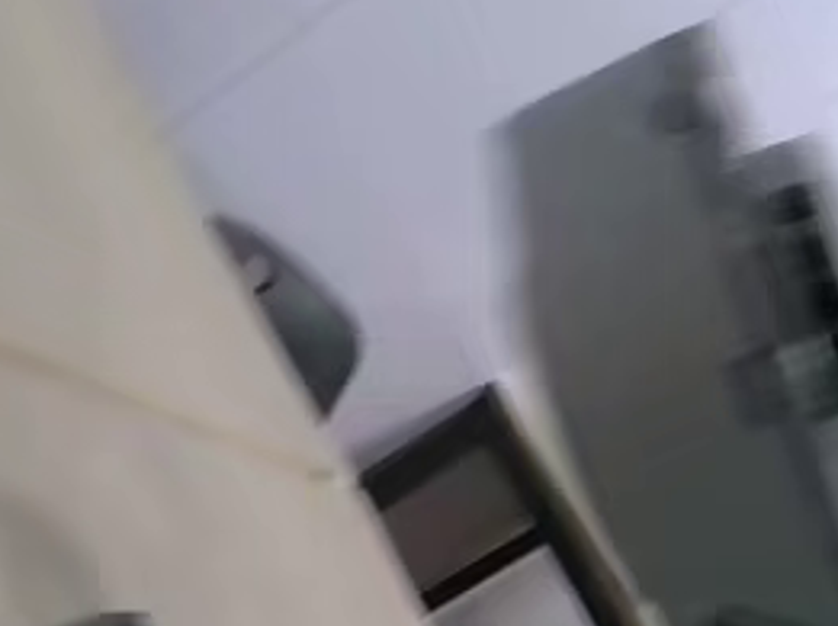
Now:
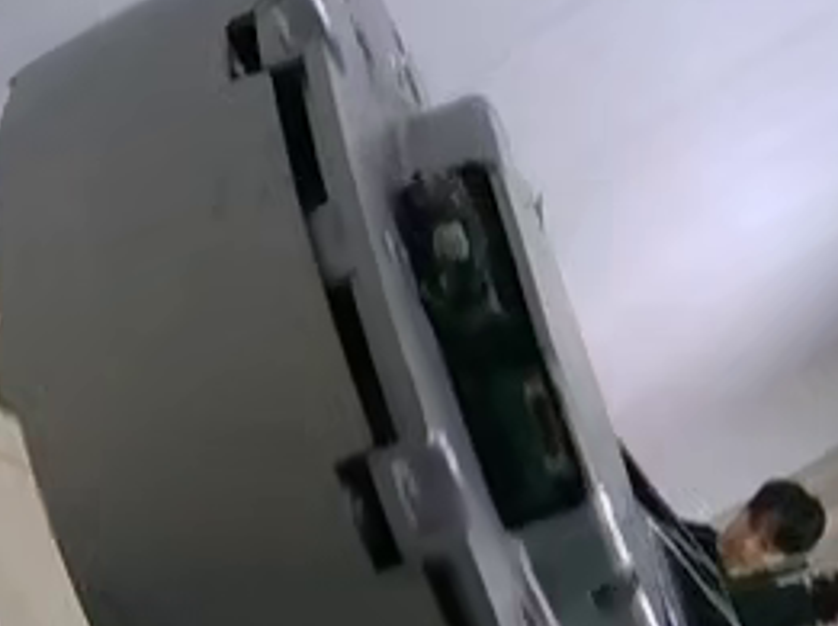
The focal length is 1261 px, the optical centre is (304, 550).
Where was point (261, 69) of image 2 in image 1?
moved
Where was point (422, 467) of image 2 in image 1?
moved
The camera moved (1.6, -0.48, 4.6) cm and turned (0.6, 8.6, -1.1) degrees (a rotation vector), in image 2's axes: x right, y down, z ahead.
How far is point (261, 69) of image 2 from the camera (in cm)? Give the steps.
Same point in image 1: it moved, so can't triangulate
Estimated depth: about 9.1 cm
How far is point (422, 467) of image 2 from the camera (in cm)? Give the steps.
Same point in image 1: it moved, so can't triangulate
Estimated depth: about 8.4 cm
